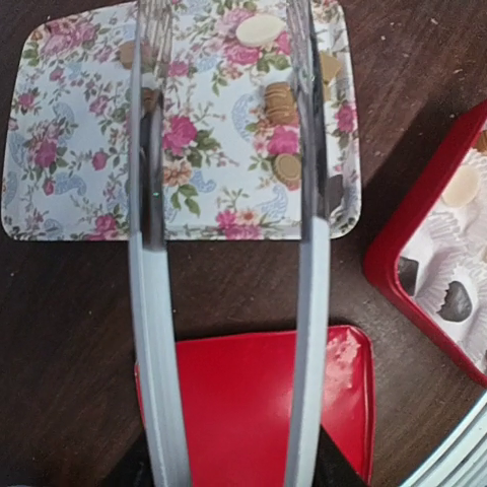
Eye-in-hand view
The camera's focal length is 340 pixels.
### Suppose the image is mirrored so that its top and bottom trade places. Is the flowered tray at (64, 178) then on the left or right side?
Left.

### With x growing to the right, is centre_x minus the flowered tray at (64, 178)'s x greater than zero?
Yes.

